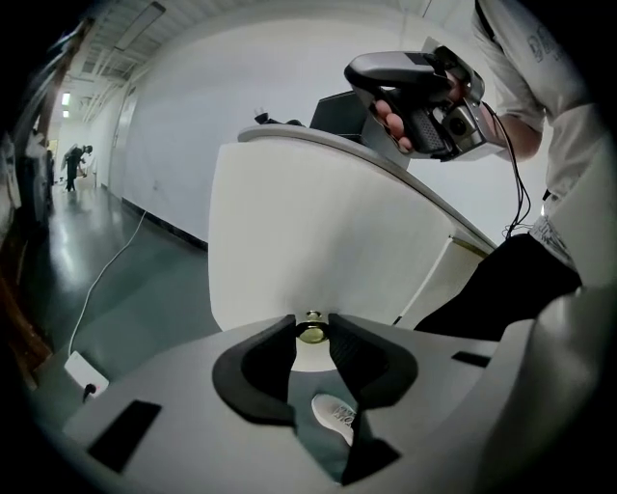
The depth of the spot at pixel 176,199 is 97.6 cm.
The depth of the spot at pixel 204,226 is 99.5 cm.
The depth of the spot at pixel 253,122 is 72.4 cm.
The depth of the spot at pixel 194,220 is 99.9 cm.
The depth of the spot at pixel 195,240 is 104.5 cm.
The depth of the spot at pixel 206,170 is 86.3 cm.
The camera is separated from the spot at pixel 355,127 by 16.3 cm.
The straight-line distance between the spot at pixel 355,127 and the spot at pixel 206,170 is 113.5 cm.
